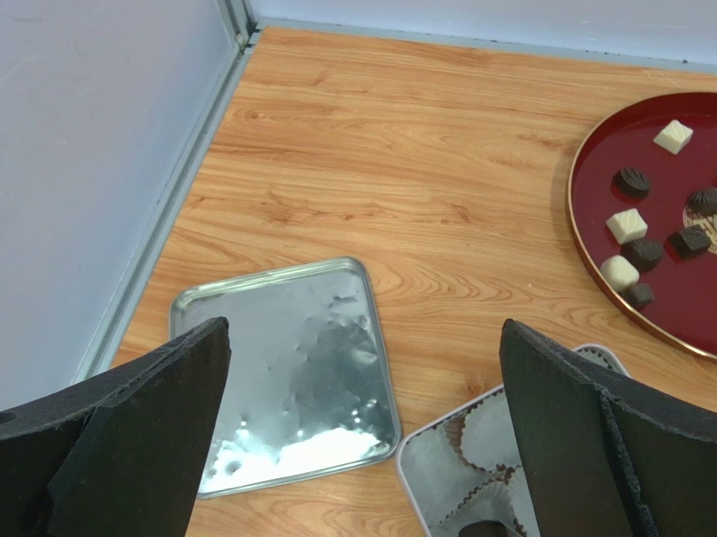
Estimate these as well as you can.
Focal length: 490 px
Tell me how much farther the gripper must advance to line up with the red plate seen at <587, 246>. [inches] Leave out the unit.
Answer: 9.3
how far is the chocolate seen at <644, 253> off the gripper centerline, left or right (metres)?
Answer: right by 0.251
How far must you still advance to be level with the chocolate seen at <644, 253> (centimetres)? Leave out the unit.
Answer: 21.5
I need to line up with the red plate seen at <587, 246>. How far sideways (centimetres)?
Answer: right by 20.9
